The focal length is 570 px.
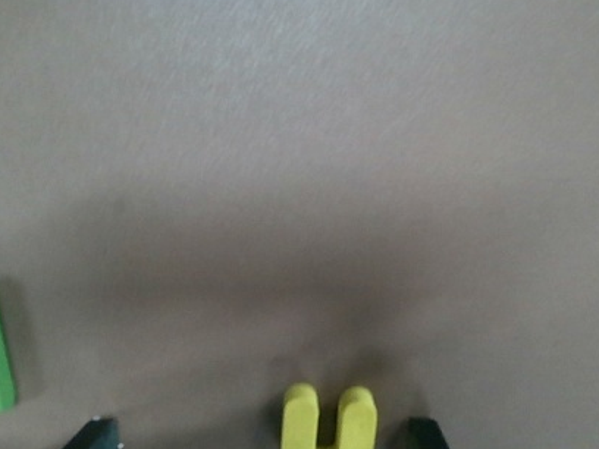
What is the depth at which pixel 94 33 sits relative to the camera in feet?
0.431

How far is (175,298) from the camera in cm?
14.0

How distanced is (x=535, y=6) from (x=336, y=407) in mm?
109

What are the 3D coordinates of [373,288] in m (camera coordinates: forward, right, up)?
(0.141, 0.018, -0.016)

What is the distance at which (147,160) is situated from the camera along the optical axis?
135 mm

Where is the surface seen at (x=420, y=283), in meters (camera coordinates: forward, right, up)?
(0.141, 0.030, -0.015)

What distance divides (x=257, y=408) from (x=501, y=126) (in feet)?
0.303

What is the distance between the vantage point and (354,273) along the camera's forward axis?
0.140 metres

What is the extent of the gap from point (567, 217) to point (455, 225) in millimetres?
28

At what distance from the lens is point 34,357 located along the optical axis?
14.1 centimetres

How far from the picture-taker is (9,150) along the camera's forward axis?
0.134 m

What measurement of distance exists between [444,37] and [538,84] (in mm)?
25

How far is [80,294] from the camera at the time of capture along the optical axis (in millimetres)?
139

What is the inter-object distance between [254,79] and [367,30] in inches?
1.13

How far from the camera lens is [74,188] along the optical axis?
5.35 inches

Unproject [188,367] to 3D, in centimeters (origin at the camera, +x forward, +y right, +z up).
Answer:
(14.2, -2.8, -3.6)

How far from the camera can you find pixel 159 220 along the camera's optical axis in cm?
13.7

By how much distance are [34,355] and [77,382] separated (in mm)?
12
